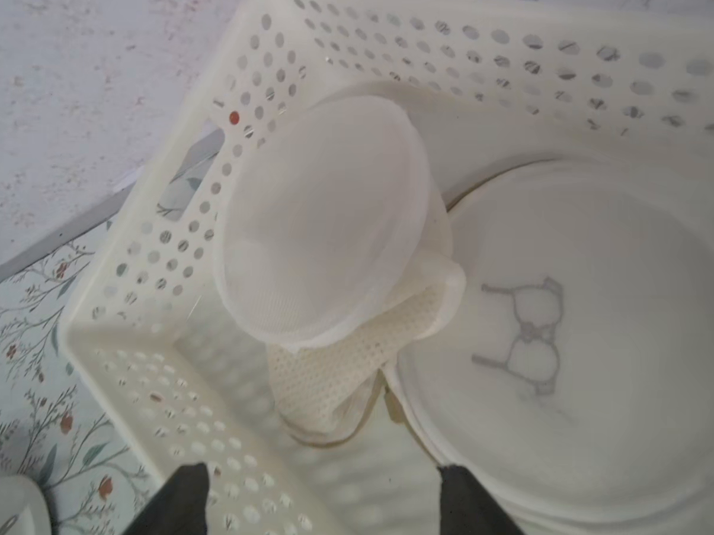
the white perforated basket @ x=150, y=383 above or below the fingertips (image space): Above
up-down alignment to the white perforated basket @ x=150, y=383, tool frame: 8.2 cm down
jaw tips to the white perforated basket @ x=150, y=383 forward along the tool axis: 12.4 cm
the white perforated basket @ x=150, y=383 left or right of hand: Left
